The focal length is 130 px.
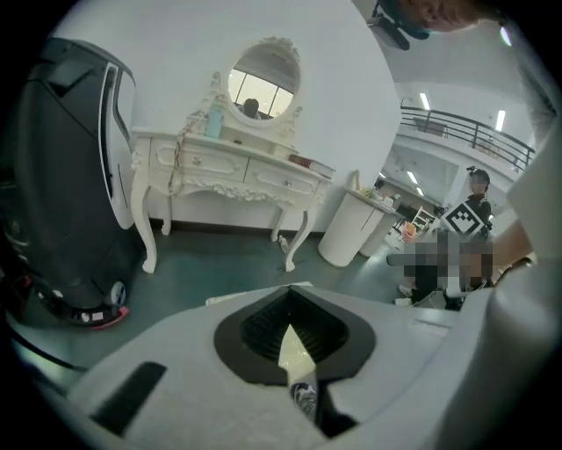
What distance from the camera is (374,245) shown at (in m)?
1.68

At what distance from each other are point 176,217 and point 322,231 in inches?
61.78

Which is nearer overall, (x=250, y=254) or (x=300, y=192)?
(x=300, y=192)

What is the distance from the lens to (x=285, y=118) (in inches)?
30.60

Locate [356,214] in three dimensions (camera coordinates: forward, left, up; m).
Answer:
(1.083, -0.617, 0.075)

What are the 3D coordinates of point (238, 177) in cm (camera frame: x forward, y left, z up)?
(54.3, 20.6, 19.9)

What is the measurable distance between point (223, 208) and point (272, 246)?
1.825 feet

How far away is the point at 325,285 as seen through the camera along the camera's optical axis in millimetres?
1035

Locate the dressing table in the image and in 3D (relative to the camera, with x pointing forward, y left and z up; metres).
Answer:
[230, 173], at (0.516, 0.232, 0.210)

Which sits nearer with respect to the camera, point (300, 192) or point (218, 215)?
point (300, 192)

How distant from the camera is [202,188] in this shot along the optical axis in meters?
0.49

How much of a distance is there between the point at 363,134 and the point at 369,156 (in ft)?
0.94

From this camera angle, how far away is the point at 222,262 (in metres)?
0.87

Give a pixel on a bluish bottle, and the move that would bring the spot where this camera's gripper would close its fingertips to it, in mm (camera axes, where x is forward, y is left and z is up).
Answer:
[212,122], offset (364, 340, 514)

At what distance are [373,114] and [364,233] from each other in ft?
4.09

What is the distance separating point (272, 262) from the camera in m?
1.06

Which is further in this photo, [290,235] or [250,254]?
[290,235]

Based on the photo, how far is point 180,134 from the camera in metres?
0.33

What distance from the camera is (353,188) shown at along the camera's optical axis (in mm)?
1337
